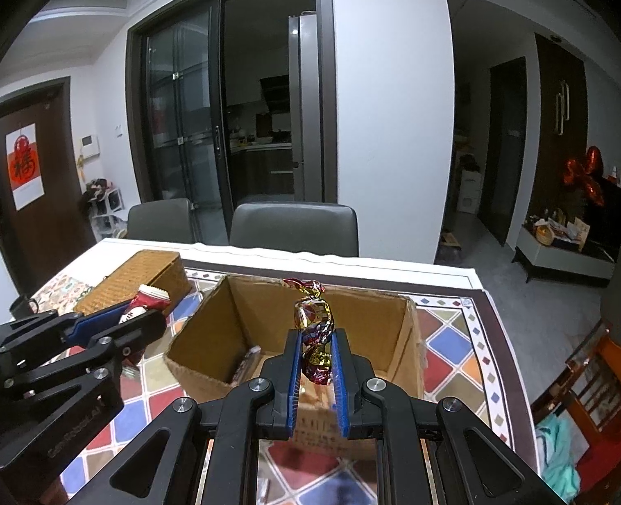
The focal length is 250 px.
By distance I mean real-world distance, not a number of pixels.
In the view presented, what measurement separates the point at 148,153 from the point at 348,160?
1.552 meters

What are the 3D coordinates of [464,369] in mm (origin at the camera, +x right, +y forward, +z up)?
(245, 316, -182)

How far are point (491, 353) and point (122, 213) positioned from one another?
7.934 ft

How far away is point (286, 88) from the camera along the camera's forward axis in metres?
2.922

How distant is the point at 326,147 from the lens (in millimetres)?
1229

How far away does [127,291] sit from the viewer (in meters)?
0.385

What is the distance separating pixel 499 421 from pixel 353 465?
0.220 meters

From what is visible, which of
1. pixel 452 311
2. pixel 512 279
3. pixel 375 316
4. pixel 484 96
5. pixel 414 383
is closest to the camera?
pixel 414 383

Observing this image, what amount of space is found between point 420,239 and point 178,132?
174.9cm

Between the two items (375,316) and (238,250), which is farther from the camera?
(238,250)

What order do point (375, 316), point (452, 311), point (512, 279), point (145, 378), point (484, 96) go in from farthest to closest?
point (484, 96)
point (512, 279)
point (452, 311)
point (145, 378)
point (375, 316)

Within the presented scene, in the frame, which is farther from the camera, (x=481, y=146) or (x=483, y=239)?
(x=481, y=146)

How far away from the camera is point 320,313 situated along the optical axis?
11.8 cm

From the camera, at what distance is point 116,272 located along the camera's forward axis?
0.446 m

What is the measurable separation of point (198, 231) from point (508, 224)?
9.717 feet

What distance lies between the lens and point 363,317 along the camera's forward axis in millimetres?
286

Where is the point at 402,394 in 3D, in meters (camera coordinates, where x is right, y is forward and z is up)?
(0.029, 0.067, -0.045)

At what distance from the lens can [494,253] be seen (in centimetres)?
202.0

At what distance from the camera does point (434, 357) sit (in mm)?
348

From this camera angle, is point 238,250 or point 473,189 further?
point 473,189

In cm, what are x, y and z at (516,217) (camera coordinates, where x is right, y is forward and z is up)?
(202.6, 187.3, 38.5)

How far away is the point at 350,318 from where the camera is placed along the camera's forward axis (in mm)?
293

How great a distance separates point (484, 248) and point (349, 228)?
221.0 centimetres
